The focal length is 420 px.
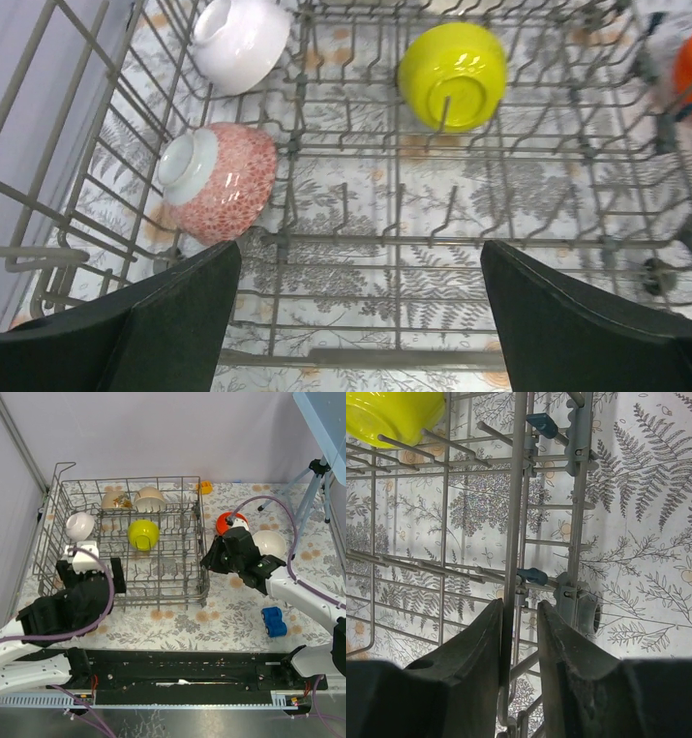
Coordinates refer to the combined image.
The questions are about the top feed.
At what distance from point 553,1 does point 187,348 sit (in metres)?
0.63

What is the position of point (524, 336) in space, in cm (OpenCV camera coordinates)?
(4.8, 3.8, 10.9)

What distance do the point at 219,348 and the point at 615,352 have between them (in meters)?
0.11

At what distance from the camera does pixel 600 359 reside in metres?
0.07

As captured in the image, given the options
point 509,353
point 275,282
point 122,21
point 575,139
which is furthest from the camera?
point 122,21

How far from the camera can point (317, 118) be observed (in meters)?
0.50

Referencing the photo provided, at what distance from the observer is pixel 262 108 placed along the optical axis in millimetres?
492

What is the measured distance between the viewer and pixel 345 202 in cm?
44.4

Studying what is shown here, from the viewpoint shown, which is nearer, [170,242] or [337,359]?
[337,359]

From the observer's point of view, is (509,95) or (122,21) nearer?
(509,95)

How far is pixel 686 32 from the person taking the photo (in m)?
0.52

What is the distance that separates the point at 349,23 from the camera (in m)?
0.56

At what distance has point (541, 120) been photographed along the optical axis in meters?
0.47

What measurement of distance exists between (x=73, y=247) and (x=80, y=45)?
0.901ft

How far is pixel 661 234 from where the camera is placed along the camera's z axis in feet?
1.35

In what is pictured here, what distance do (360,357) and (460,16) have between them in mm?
429

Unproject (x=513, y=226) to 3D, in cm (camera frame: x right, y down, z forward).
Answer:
(17.6, 3.1, 42.6)

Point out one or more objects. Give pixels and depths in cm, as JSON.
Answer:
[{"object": "pink-speckled bowl", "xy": [219, 180], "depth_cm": 33.4}]
